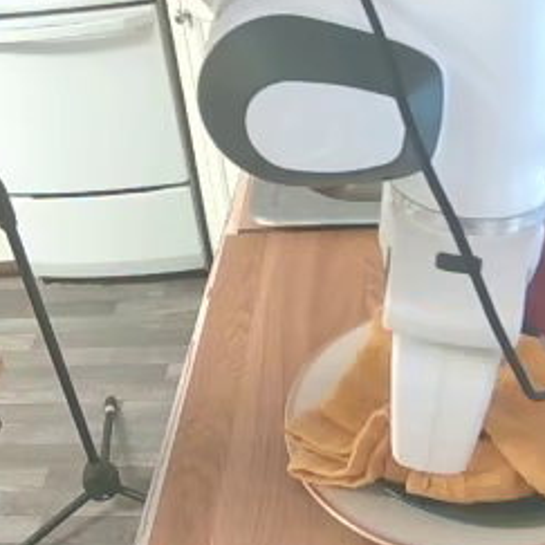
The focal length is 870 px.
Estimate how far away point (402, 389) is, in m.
0.411
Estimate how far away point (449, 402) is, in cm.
40.7
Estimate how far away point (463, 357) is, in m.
0.405
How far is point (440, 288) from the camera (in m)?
0.402
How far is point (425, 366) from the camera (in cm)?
40.6
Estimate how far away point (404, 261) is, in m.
0.414
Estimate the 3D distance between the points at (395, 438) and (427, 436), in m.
0.016
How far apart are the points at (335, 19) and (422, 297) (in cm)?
13.2
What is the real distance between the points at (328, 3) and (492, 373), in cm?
18.3
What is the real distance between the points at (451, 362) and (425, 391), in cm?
1.9
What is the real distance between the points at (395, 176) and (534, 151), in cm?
6.5
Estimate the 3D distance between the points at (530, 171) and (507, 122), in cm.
3.5
